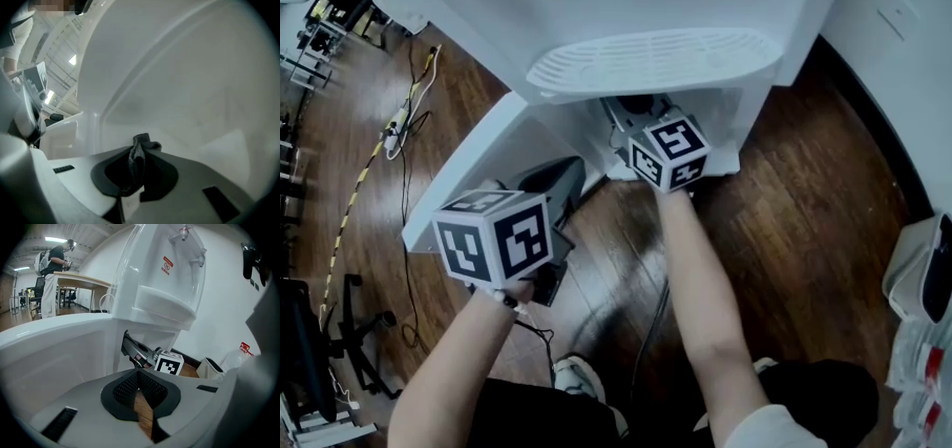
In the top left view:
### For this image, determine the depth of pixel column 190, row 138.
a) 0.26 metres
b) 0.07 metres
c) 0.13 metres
c) 0.13 metres

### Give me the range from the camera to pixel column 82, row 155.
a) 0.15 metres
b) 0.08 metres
b) 0.08 metres

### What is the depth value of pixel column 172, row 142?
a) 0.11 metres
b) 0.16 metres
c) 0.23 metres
b) 0.16 metres

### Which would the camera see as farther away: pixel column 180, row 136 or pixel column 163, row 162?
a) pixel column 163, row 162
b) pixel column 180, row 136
b) pixel column 180, row 136

